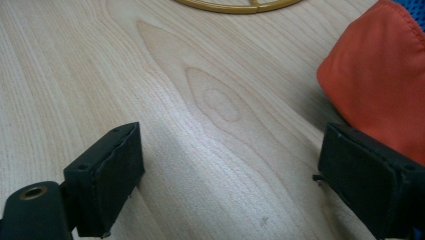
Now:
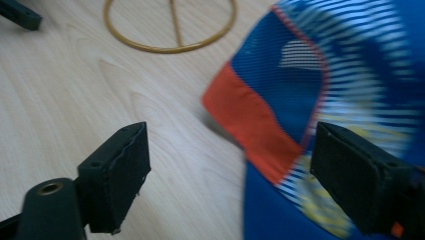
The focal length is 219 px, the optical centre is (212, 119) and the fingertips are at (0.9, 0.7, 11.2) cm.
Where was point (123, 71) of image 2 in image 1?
[173, 36]
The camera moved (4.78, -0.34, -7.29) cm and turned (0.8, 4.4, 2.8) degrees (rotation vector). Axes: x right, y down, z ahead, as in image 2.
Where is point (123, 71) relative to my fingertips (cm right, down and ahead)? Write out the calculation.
In image 1: (173, 36)
Lens distortion: small
With the camera's turn undone = (173, 36) rotated by (-0.8, -4.4, -2.8) degrees = (152, 40)
Shift in y = 40 − 71 = -31 px
Pixels from centre = 40 − 119 = -79 px
Depth = (focal length × move down − pixels from centre × move ahead) ÷ shift = (219 × (-0.34) − (-79) × (-7.29)) ÷ (-31) = (-74.46 − 575.91) ÷ (-31) = -650.37 ÷ (-31) = 21.0 cm
Right of the camera = (x − centre x) × depth ÷ focal length = (123 − 212) × 21.0 ÷ 219 = -8.5 cm
Down from the camera = (y − centre y) × depth ÷ focal length = (71 − 119) × 21.0 ÷ 219 = -4.6 cm
Offset = (right, down, depth) − fingertips = (-8.5, -4.6, 21.0) − (0.9, 0.7, 11.2) = (-9.4, -5.3, 9.8) cm
Would the fingertips close on that exact spot? no
